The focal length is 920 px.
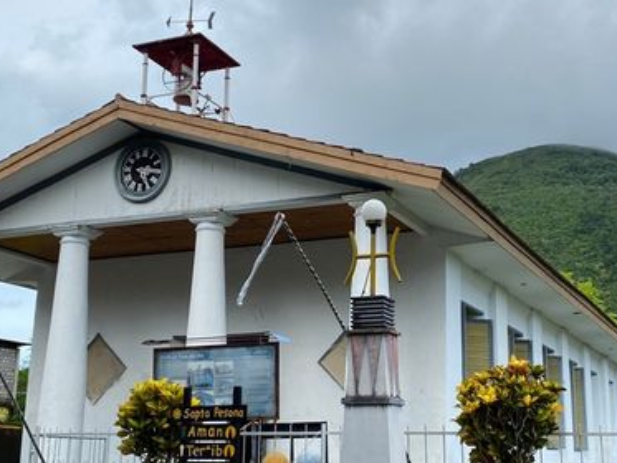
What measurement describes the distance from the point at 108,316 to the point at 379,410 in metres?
11.4

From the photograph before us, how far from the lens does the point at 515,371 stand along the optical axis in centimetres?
883

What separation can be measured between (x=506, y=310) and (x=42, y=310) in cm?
916

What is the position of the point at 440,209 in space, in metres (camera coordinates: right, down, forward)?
(1.92, -0.32, 13.22)

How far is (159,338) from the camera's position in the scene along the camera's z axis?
16618mm

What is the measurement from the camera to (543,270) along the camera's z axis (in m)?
16.2

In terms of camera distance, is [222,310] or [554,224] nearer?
[222,310]

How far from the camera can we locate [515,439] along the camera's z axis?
28.7ft

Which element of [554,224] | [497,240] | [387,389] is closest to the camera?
[387,389]

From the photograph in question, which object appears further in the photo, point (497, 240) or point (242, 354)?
point (497, 240)

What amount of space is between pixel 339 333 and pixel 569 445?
867 centimetres

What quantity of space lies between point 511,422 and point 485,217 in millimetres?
5278

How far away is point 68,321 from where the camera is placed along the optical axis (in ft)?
48.4

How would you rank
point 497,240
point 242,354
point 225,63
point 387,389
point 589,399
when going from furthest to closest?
1. point 589,399
2. point 225,63
3. point 497,240
4. point 242,354
5. point 387,389

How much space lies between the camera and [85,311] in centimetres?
1503

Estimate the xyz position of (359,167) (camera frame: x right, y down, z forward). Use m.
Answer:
(0.70, -0.86, 12.42)

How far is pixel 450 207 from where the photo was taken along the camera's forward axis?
42.2 ft

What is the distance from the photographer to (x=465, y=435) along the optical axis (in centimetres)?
897

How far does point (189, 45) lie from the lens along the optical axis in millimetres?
17785

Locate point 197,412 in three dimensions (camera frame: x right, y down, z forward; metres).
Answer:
(-0.95, 1.57, 7.93)

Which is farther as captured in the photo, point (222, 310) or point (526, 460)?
point (222, 310)

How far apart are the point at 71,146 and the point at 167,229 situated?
201cm

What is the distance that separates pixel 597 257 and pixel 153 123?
58066 millimetres
